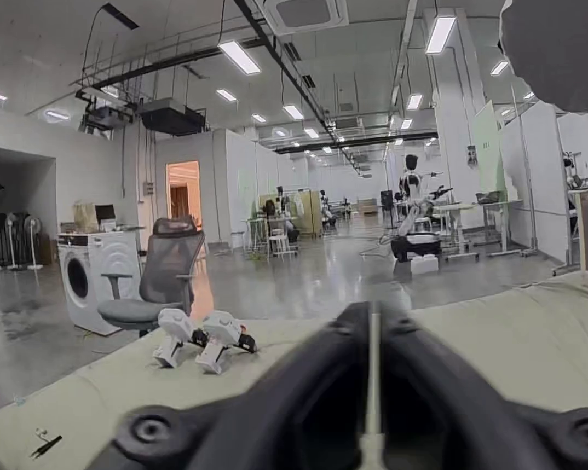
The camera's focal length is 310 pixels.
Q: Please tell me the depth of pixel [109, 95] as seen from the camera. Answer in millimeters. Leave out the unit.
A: 6105
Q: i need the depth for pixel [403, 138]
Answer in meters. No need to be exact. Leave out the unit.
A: 6.77
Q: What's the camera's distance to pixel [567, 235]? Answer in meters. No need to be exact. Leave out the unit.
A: 2.16
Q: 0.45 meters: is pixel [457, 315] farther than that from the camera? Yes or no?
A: yes
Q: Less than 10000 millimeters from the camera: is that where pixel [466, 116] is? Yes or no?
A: yes
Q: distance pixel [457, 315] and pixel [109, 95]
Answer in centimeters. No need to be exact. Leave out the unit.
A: 789
